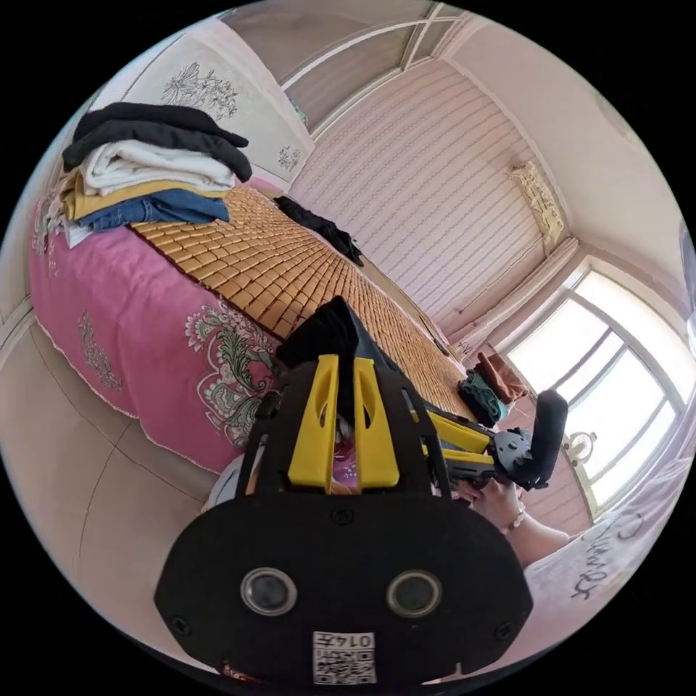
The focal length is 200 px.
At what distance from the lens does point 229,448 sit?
0.878ft

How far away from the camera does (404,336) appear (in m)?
1.034

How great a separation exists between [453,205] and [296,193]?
2.024m

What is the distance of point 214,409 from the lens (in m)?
0.251

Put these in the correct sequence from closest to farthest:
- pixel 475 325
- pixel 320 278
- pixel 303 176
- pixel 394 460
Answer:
1. pixel 394 460
2. pixel 320 278
3. pixel 303 176
4. pixel 475 325

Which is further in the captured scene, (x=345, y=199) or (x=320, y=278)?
(x=345, y=199)

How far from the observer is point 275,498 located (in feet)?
0.160

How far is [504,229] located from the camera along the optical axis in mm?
2102

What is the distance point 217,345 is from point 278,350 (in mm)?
91

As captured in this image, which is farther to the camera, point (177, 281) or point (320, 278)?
point (320, 278)

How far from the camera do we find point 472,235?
88.20 inches

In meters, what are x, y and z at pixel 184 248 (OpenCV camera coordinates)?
(-0.325, -0.208, 0.283)

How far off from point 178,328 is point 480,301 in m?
3.509

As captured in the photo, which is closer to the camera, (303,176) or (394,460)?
(394,460)

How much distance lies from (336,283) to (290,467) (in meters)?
0.793

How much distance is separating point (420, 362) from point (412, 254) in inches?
83.50

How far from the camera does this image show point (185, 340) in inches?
8.84

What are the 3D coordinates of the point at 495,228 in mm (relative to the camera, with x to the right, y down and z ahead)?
(2032, -1788, 2122)

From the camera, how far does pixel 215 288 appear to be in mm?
289

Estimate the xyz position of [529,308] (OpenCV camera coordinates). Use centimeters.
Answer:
(266.9, -70.3, 232.2)

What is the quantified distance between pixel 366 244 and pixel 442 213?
1.109 m

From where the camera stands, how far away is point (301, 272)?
60.4 cm

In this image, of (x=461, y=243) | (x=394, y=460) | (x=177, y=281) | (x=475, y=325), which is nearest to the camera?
(x=394, y=460)
